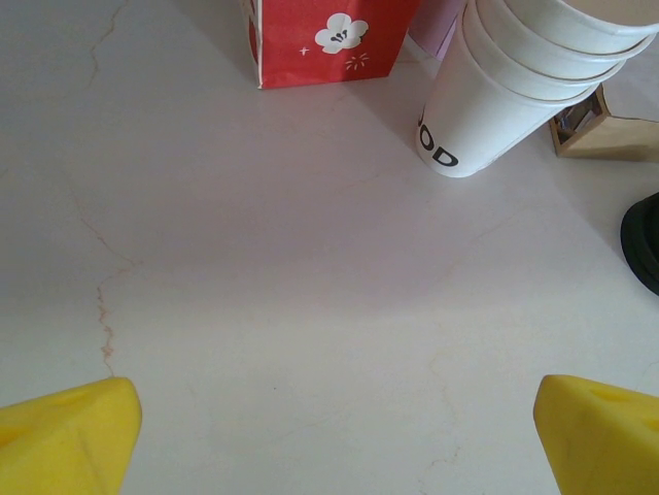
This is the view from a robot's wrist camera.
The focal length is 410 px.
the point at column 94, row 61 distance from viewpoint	30.3cm
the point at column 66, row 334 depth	24.3cm
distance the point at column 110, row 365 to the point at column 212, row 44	24.9cm
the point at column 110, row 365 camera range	24.1cm
